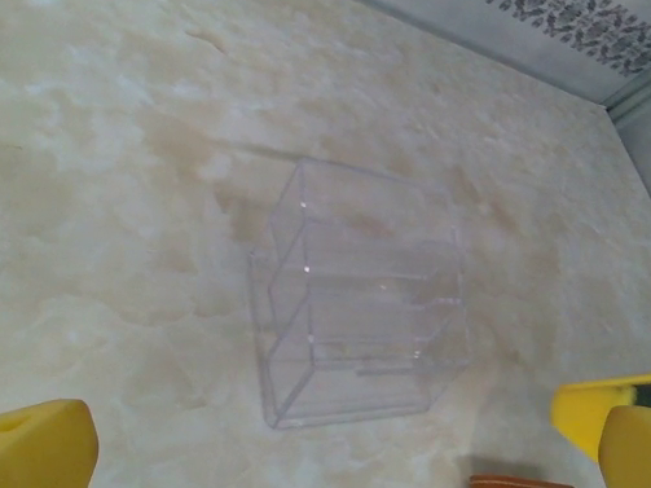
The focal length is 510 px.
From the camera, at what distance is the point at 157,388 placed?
0.752 ft

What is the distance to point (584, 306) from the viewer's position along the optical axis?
44.4 cm

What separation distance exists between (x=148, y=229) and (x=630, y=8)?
0.640 m

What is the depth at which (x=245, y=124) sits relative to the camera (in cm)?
33.0

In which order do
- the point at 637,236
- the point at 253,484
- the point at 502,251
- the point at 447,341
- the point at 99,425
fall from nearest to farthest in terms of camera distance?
1. the point at 99,425
2. the point at 253,484
3. the point at 447,341
4. the point at 502,251
5. the point at 637,236

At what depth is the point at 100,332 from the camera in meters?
0.228

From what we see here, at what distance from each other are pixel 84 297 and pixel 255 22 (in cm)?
25.0

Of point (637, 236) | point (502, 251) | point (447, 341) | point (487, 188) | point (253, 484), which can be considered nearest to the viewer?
point (253, 484)

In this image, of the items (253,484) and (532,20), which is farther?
(532,20)

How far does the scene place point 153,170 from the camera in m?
0.280

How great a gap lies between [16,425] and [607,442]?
0.333ft

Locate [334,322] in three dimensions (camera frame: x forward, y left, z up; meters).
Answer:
(0.296, -0.006, -0.046)

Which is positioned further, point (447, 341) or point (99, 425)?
point (447, 341)

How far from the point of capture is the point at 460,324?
1.150 feet

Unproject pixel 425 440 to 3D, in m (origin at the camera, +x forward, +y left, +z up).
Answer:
(0.291, -0.058, -0.113)

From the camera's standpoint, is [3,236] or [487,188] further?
[487,188]

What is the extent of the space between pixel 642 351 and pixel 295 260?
14.32 inches

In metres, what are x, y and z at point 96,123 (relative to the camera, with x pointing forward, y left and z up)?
(0.274, 0.122, 0.064)

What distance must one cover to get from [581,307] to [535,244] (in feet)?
0.228

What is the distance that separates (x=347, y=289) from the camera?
312 mm

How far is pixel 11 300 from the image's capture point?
21.5 centimetres

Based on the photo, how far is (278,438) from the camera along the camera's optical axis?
0.812 ft

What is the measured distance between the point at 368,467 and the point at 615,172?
53.7cm
